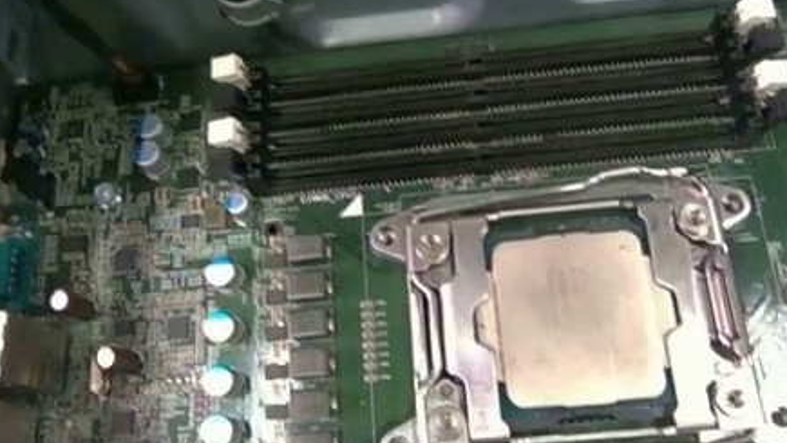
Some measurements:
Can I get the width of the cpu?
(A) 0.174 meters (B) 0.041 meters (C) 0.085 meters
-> (B) 0.041 meters
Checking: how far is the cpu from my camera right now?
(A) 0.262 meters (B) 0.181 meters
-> (B) 0.181 meters
